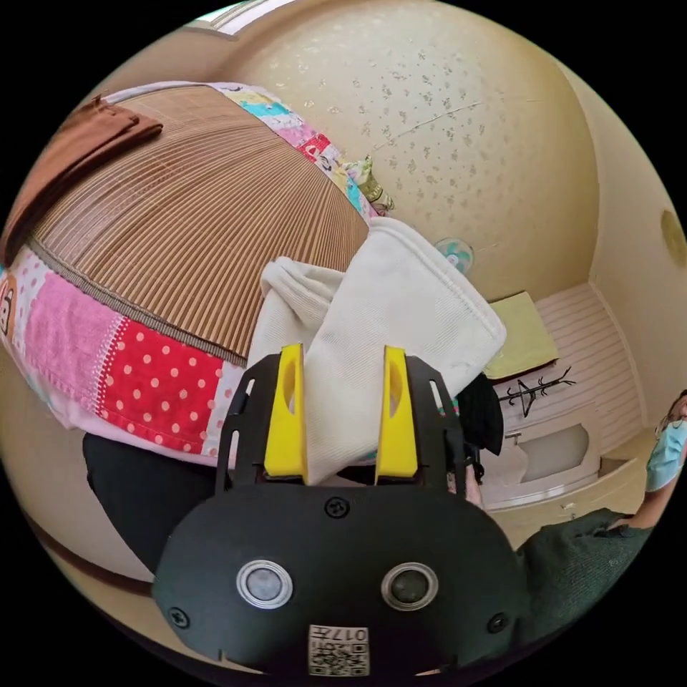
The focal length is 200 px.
measured depth of point (383, 202) (centimetres) = 128.2
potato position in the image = Not visible.
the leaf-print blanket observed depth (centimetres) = Not found.
front-most of point (300, 182), the bamboo mat at pixel (193, 215) = bamboo mat at pixel (193, 215)
